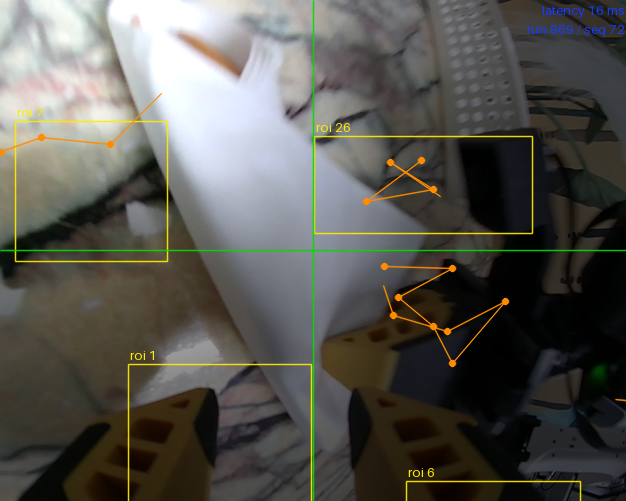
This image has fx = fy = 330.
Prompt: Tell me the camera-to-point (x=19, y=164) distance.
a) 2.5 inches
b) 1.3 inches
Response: a) 2.5 inches

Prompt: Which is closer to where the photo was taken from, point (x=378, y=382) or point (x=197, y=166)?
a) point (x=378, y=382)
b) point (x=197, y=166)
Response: b) point (x=197, y=166)

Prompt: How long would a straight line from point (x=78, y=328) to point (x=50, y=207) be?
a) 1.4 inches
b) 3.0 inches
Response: a) 1.4 inches

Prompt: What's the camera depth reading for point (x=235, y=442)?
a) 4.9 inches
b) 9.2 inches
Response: a) 4.9 inches

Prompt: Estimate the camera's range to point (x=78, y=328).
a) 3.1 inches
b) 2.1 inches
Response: a) 3.1 inches

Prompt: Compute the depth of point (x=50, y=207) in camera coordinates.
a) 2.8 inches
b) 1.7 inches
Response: a) 2.8 inches

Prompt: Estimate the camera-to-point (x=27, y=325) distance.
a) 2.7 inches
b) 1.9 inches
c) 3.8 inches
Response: a) 2.7 inches

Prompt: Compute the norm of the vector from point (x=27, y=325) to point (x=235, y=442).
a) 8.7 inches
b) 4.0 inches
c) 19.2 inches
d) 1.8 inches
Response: b) 4.0 inches

